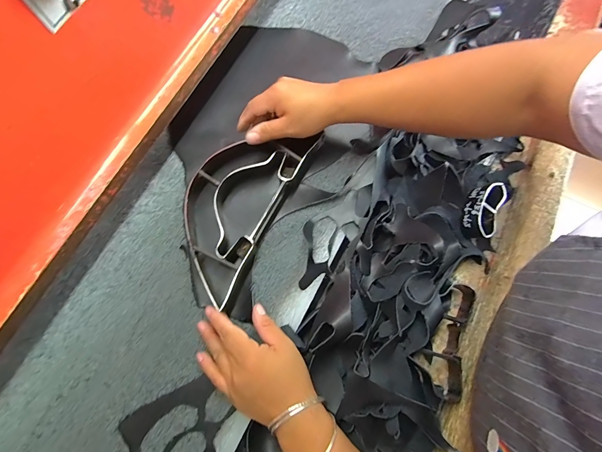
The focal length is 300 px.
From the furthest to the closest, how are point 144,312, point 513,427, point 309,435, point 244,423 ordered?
point 144,312 → point 244,423 → point 309,435 → point 513,427

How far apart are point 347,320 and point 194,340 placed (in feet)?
0.613

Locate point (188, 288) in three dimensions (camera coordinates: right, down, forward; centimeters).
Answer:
(-14.2, 7.9, 38.7)

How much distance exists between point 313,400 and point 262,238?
199 mm

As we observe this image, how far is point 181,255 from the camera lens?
0.399 m

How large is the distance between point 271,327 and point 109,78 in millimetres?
328

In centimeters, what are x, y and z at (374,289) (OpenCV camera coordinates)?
(9.4, 8.1, 39.0)

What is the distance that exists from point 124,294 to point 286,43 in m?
0.444

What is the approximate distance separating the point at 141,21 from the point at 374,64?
0.330 m

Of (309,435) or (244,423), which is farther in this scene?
(244,423)

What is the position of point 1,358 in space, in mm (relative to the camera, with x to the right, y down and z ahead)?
(-347, 153, 352)

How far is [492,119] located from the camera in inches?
12.55

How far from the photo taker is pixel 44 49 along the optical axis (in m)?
0.261

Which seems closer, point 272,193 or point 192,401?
point 192,401

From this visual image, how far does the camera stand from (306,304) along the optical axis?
1.252 ft

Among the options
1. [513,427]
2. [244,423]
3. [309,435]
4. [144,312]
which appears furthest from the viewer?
[144,312]

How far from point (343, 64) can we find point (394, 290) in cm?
35.5

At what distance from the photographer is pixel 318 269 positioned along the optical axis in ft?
1.266

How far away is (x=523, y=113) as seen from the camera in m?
0.301

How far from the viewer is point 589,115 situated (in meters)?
0.232

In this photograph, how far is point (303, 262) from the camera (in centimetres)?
39.6

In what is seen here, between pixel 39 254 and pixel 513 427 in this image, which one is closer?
pixel 513 427

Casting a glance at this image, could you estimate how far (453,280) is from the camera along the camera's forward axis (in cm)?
40.7
